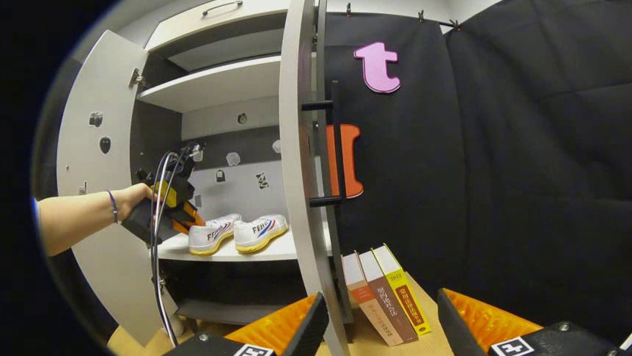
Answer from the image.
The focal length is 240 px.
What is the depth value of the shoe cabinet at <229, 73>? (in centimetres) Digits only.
50.8
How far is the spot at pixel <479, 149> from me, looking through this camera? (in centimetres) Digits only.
85.9
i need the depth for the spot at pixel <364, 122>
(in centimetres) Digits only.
89.0
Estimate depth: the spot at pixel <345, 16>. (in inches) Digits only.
37.2
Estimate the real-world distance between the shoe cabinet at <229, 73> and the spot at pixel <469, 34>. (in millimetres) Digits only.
1166
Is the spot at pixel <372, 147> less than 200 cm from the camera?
yes
